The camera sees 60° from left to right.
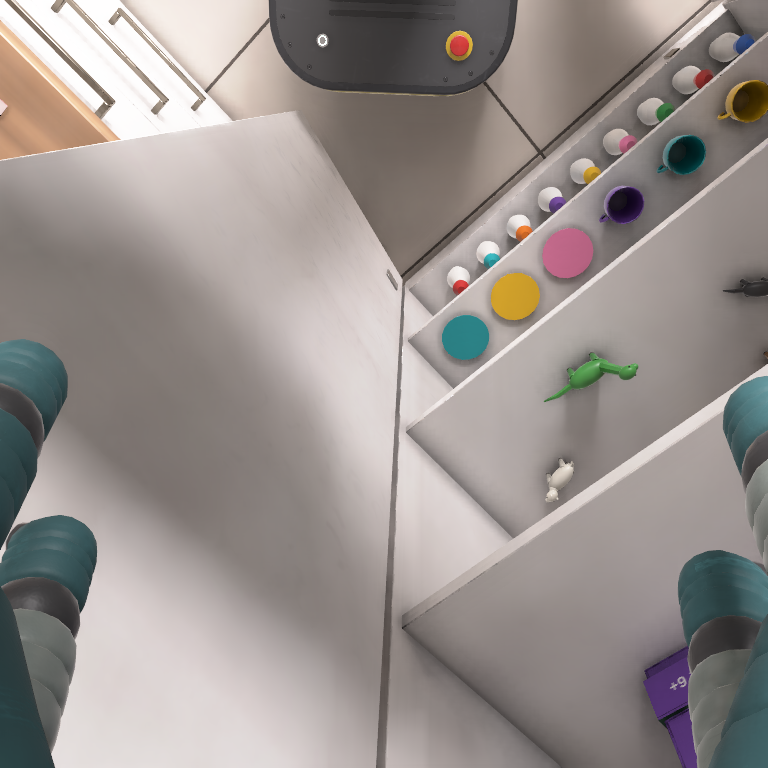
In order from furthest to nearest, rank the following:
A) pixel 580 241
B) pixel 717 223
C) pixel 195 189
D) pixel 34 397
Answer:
pixel 580 241, pixel 717 223, pixel 195 189, pixel 34 397

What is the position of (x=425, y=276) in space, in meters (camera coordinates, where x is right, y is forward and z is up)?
(0.092, 1.492, 0.239)

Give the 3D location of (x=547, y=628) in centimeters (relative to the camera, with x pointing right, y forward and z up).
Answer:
(13.5, 55.2, -20.1)

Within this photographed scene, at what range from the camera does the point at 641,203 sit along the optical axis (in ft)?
3.44

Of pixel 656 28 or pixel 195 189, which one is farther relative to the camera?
pixel 656 28

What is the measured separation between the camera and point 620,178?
107.4 cm

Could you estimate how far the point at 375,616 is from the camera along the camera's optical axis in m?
0.53

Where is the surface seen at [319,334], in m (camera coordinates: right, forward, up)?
(-0.072, 0.750, 0.055)

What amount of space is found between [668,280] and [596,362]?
12.5 centimetres

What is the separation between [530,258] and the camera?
1131 millimetres

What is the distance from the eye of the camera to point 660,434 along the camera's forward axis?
0.86 meters

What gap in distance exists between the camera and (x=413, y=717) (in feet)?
1.61

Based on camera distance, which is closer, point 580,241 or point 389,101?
point 580,241

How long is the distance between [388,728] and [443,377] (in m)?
0.81

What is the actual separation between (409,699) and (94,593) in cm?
29.8

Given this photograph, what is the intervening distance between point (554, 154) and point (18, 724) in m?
1.55

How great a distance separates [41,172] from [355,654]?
37.3cm

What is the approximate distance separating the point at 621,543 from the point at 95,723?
0.39m

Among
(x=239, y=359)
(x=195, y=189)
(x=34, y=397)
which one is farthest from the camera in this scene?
(x=195, y=189)

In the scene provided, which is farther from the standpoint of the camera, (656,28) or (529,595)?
(656,28)

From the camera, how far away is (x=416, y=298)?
1.51 m

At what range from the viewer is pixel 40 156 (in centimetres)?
41.1

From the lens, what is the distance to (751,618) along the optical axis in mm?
114
